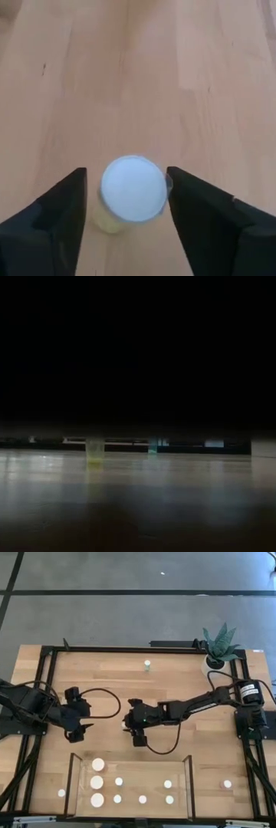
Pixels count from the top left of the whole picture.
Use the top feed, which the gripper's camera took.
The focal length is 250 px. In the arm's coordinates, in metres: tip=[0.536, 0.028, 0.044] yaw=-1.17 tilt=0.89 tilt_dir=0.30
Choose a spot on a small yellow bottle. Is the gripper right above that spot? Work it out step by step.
Small yellow bottle: pixel (128, 193)
Where the gripper would land: (133, 178)
Gap right in the picture ≈ -0.006 m
Gap up in the picture ≈ -0.012 m
Picture right, in the arm's axes = (cos(yaw), sin(yaw)) = (cos(-1.17), sin(-1.17)) = (0.390, -0.921)
Picture up, in the arm's axes = (-sin(yaw), cos(yaw)) = (0.921, 0.390)
Move = gap right × picture right + gap up × picture up = -0.006 × (0.390, -0.921) + (-0.012) × (0.921, 0.390) = (-0.013, 0.001) m
Target = tip + move = (0.536, 0.028) + (-0.013, 0.001) = (0.523, 0.029) m
Length of the move = √((-0.013)² + 0.001²) = 0.013 m
Lined up (within 0.02 m)? 0.013 < 0.02, so yes
